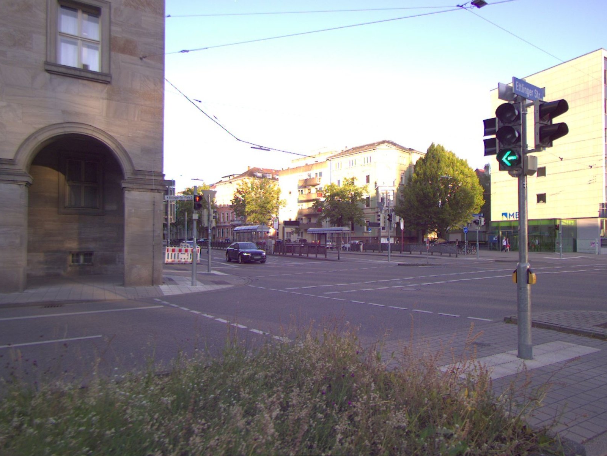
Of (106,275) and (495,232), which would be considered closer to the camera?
(106,275)

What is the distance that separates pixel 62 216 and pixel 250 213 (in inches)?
2469

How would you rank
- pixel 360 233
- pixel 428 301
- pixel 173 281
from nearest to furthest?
pixel 428 301, pixel 173 281, pixel 360 233

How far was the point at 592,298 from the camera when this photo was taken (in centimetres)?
928

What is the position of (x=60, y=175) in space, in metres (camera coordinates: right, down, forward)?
(-9.42, -1.94, 14.77)

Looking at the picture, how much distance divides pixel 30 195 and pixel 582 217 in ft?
172

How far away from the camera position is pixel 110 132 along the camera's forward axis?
41.1 ft

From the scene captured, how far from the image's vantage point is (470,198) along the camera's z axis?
53.0 metres

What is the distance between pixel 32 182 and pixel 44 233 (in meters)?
1.89

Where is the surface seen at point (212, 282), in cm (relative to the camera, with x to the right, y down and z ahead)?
(-338, 193, 1398)

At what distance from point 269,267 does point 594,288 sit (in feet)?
48.0

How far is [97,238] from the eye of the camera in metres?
15.4

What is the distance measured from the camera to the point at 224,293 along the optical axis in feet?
37.4

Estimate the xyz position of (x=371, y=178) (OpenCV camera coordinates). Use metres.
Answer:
(11.50, -8.00, 62.40)

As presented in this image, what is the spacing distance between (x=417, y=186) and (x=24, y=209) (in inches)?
1892

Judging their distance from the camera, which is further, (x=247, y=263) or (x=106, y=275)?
(x=247, y=263)

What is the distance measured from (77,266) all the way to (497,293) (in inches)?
593

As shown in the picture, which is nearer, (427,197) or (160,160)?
(160,160)

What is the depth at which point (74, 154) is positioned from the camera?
593 inches

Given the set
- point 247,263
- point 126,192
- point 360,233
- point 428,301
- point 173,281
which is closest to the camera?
point 428,301

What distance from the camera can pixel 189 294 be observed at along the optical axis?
11.4m

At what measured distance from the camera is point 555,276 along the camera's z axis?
14124mm

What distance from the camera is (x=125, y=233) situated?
12.7 m
